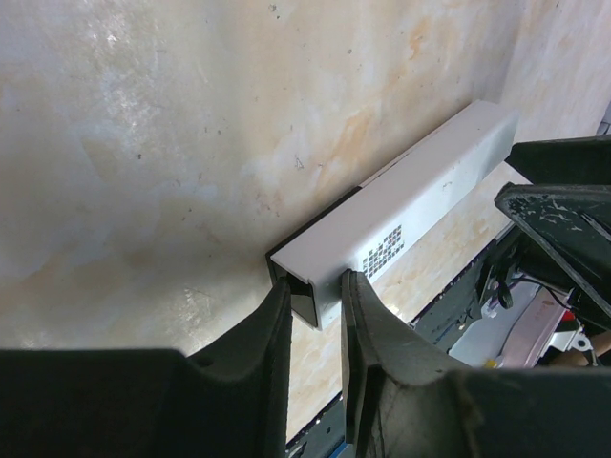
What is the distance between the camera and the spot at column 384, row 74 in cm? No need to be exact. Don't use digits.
Fifteen centimetres.

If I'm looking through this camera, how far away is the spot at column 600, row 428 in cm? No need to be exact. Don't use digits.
Three centimetres.

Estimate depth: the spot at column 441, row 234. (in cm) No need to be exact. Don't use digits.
Twenty-eight centimetres.

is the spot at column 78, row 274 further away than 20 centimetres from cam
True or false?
False.

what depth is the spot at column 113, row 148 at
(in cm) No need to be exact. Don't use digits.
Nine centimetres.

